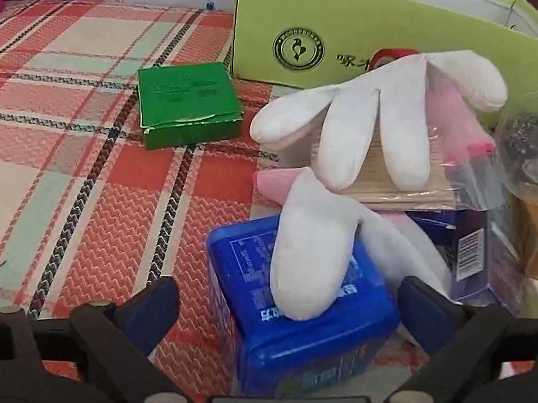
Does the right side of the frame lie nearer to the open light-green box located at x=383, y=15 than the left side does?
yes

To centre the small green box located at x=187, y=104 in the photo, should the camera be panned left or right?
left

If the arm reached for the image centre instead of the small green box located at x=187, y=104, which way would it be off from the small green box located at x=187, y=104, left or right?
right

